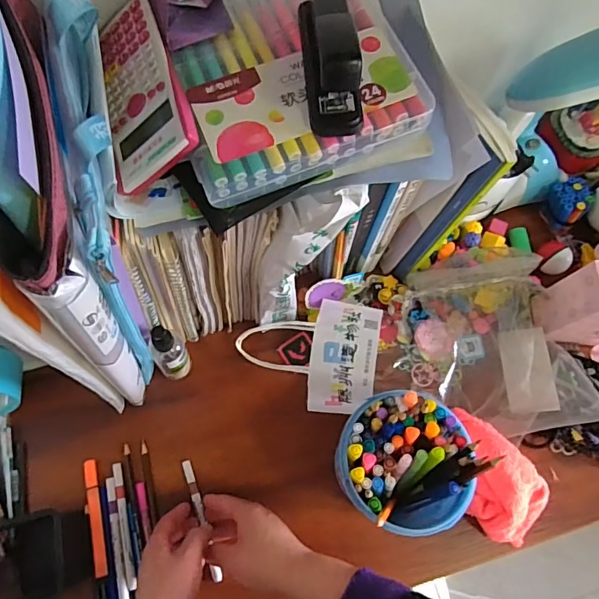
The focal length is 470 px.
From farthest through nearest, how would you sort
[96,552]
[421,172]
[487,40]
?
[487,40], [96,552], [421,172]

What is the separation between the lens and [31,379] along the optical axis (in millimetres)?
560

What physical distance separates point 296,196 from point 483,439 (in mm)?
365

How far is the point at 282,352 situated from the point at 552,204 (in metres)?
0.45

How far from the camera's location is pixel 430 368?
622 mm

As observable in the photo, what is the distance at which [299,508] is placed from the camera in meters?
0.56

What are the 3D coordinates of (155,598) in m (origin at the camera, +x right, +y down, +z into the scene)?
(-0.120, 0.250, 0.388)

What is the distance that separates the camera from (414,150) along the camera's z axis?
1.292 feet

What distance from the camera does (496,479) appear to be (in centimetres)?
53.0

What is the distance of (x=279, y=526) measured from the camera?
0.46 metres

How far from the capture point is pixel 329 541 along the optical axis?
1.789 feet

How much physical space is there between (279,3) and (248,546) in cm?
47.6

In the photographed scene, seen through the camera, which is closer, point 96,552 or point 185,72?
point 185,72

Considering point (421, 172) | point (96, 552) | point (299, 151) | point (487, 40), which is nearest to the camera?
point (299, 151)

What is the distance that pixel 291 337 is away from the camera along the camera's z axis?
0.62 metres

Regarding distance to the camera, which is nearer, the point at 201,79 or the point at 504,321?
the point at 201,79

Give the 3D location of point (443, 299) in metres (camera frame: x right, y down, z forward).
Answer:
(0.187, 0.001, 0.622)

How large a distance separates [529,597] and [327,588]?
1168 mm

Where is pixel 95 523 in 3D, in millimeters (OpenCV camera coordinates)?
(-228, 249, 515)

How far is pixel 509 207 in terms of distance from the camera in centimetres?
72.0

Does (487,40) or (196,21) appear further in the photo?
(487,40)

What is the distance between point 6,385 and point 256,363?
0.29m

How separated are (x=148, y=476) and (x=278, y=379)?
19.2 centimetres
